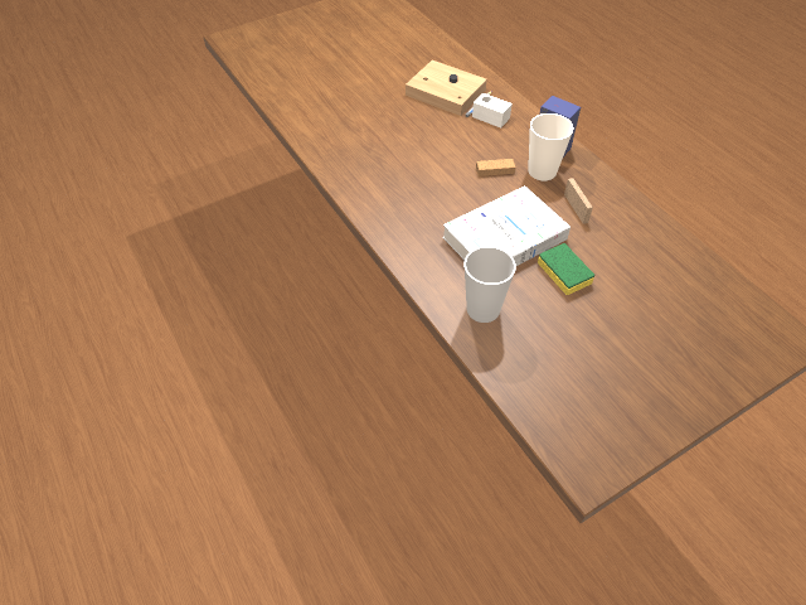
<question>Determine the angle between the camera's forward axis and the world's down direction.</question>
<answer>38°</answer>
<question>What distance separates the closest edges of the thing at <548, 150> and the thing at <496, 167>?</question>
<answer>1.0 inches</answer>
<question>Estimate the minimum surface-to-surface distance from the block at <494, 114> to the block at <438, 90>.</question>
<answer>0.9 inches</answer>
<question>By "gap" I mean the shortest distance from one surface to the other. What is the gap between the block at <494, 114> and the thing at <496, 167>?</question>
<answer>4.7 inches</answer>
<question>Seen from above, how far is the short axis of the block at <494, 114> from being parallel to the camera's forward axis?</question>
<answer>33°</answer>
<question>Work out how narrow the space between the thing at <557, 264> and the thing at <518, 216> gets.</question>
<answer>0.6 inches</answer>
